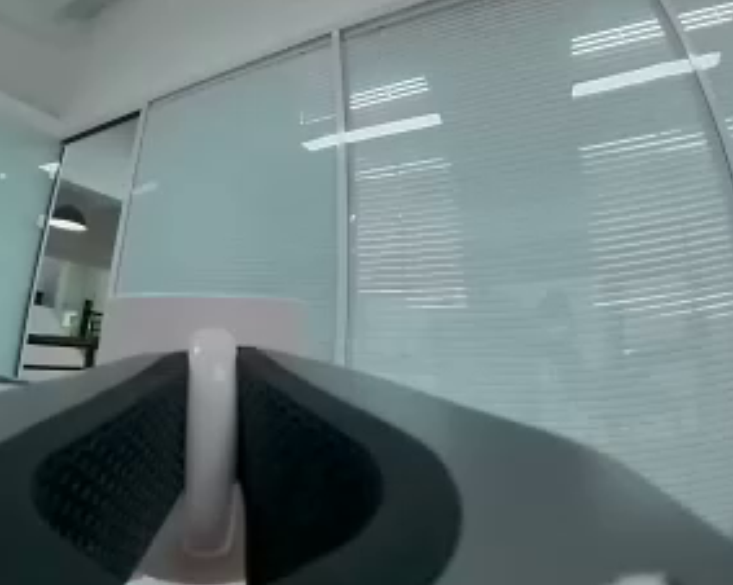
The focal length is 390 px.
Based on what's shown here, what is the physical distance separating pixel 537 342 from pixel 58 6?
376.0cm

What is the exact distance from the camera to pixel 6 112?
172.6cm

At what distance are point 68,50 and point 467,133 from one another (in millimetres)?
3170

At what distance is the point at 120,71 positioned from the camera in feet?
6.440

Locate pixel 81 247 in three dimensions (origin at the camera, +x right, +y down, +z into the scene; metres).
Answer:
(-2.106, -0.231, 2.433)

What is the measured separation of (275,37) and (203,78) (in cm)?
46.2

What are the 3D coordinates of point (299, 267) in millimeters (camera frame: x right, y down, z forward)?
(-239, -84, 1432)

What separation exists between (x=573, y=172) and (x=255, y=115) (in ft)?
4.127

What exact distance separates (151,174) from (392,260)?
1.345 metres

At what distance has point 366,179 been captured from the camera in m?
1.377

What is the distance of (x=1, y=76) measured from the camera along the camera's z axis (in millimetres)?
1657

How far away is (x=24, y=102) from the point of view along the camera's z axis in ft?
6.137

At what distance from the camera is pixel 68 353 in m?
2.533

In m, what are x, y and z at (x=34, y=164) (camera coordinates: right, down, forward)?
(-2.330, -0.798, 2.012)

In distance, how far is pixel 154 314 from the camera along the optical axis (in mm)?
113

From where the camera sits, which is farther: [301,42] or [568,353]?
[301,42]

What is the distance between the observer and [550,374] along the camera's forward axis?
1.162 m

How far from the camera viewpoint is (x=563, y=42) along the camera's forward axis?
117.2 centimetres

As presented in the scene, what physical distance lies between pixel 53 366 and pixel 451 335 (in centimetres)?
286.0
